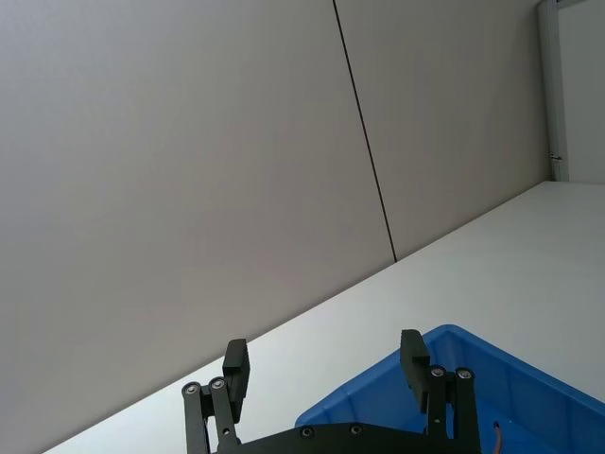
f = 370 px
The distance between the camera and the surface at column 25, row 71 comes out to 39.0 centimetres.
The z-distance from the camera to the surface at column 553, row 418 is 27.4 centimetres.
Comparing the surface at column 129, row 25 and the surface at column 585, row 268, the more distant object is the surface at column 585, row 268.
